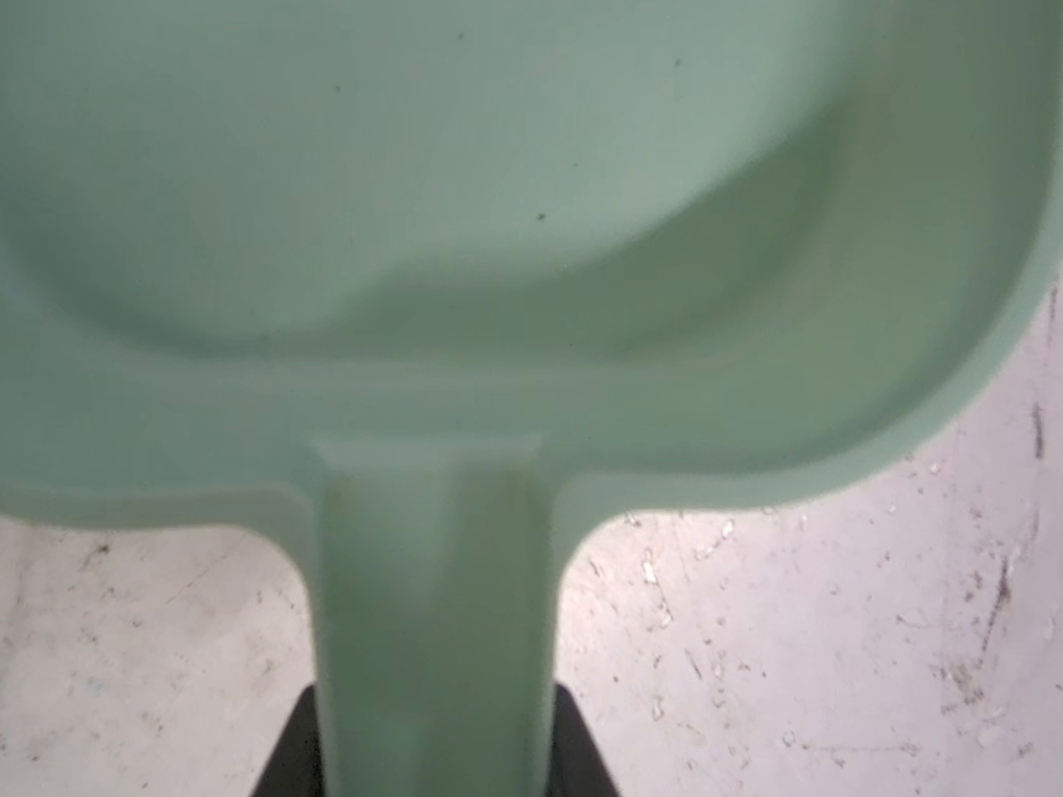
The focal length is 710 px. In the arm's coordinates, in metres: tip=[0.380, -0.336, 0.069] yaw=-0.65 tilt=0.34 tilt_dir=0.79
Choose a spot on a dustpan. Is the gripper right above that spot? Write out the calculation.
Dustpan: pixel (377, 37)
Where the gripper would land: (421, 566)
Offset right in the image ≈ -0.006 m
Offset up in the image ≈ 0.087 m
Image right, in the arm's axes = (cos(yaw), sin(yaw)) = (cos(-0.65), sin(-0.65)) = (0.796, -0.605)
Image up, in the arm's axes = (-sin(yaw), cos(yaw)) = (0.605, 0.796)
Move = offset right × image right + offset up × image up = -0.006 × (0.796, -0.605) + 0.087 × (0.605, 0.796) = (0.048, 0.073) m
Target = tip + move = (0.380, -0.336) + (0.048, 0.073) = (0.428, -0.263) m
Length of the move = √(0.048² + 0.073²) = 0.087 m
Lined up (within 0.02 m)? 0.087 ≥ 0.02, so no
